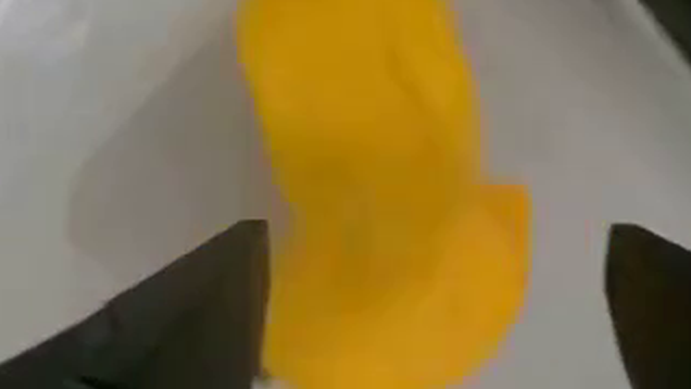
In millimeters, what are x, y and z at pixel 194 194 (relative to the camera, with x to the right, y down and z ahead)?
(-38, 0, 182)

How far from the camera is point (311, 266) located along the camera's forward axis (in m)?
0.15

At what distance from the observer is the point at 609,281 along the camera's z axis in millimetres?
108

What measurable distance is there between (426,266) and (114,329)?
0.294 feet

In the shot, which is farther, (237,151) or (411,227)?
(237,151)

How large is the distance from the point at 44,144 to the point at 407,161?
0.09 m

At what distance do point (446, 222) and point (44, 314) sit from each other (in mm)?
105

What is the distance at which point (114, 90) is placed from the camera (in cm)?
17.2

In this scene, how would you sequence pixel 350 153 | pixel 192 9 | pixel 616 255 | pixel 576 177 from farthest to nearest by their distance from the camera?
pixel 576 177
pixel 192 9
pixel 350 153
pixel 616 255

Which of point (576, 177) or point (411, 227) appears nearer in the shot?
point (411, 227)

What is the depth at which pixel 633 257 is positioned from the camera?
0.318ft

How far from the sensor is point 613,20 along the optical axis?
0.629 ft

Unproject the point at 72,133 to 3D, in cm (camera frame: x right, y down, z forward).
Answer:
(-6.6, -1.5, 17.2)

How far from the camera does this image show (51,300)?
182mm

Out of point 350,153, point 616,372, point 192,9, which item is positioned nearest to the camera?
point 350,153

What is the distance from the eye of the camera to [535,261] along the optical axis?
20.9 cm

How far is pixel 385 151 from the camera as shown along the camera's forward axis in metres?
0.14

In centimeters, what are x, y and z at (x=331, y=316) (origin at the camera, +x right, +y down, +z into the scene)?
(-0.3, 2.5, 14.9)

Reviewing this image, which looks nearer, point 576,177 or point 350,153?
point 350,153

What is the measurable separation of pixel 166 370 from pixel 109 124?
11.8 centimetres

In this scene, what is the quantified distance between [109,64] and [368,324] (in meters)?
0.09

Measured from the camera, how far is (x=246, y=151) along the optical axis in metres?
0.18

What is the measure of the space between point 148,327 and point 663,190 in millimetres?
181
